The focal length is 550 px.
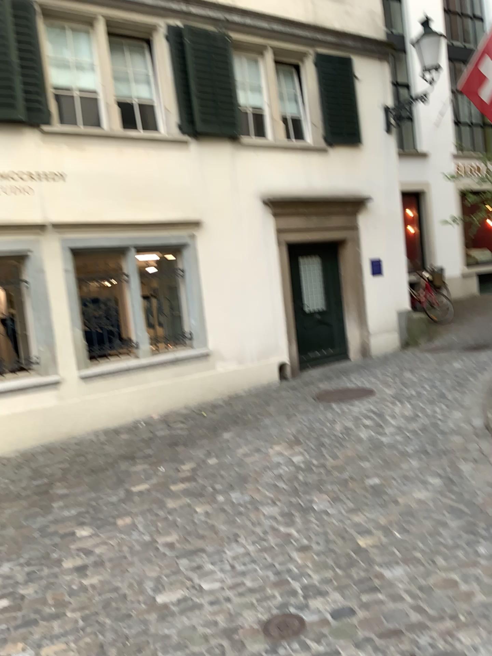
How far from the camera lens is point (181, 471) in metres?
4.53

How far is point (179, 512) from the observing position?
3703 mm

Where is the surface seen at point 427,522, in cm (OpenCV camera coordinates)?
(103, 112, 312)

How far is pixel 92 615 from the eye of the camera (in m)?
2.61

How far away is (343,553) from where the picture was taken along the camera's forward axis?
288 centimetres

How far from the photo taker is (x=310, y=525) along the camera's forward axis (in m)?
3.25

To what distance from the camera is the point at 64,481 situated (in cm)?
464

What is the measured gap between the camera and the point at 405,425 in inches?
195

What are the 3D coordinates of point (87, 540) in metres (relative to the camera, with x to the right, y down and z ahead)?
(-1.00, 1.35, 3.44)

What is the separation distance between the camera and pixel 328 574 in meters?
2.70

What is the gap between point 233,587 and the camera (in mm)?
2684

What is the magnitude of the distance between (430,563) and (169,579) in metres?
1.33

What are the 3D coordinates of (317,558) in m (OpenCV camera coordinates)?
(0.37, 1.21, 2.85)

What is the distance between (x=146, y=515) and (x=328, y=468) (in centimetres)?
138
